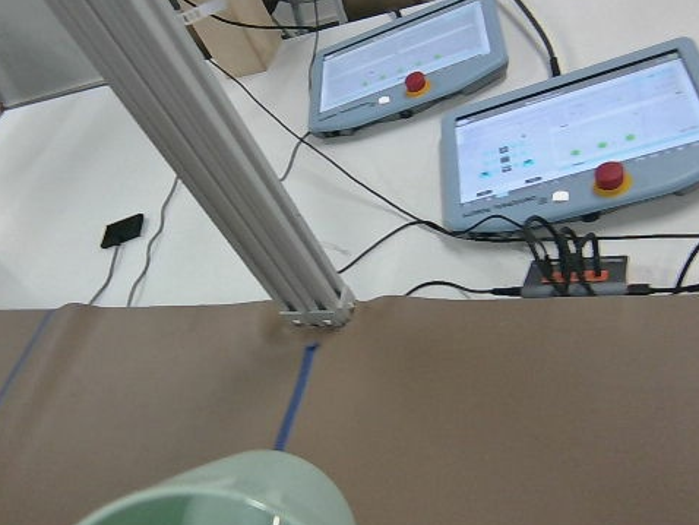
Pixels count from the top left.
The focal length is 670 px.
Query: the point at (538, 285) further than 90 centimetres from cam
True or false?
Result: false
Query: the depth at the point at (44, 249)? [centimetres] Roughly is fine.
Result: 115 centimetres
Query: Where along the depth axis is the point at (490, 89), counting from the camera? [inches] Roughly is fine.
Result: 37 inches
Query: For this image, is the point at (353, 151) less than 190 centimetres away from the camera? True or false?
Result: true
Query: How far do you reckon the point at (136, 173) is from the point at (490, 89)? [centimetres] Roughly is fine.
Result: 64 centimetres
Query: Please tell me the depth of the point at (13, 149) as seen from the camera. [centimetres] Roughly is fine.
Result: 149 centimetres
